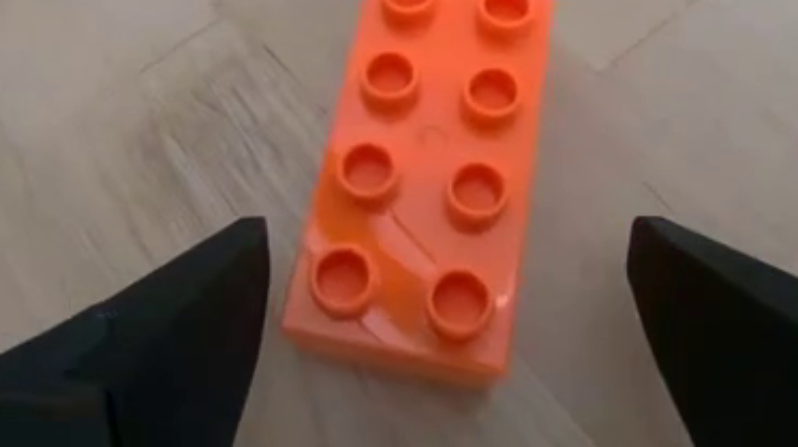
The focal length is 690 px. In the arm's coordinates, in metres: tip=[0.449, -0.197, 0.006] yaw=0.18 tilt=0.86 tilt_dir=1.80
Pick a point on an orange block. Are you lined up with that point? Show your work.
Orange block: pixel (401, 304)
Where the gripper would land if lowered straight down: (449, 242)
Error right in the image: about -0.007 m
Error up in the image: about -0.012 m
Image right, in the arm's axes = (cos(yaw), sin(yaw)) = (cos(0.18), sin(0.18)) = (0.984, 0.179)
Image up, in the arm's axes = (-sin(yaw), cos(yaw)) = (-0.179, 0.984)
Move = error right * image right + error up * image up = -0.007 * (0.984, 0.179) + (-0.012) * (-0.179, 0.984) = (-0.005, -0.013) m
Goal = tip + move = (0.449, -0.197) + (-0.005, -0.013) = (0.444, -0.210) m
Distance to move = sqrt((-0.005)^2 + (-0.013)^2) = 0.014 m
Lined up (within 0.02 m)? 0.014 < 0.02, so yes
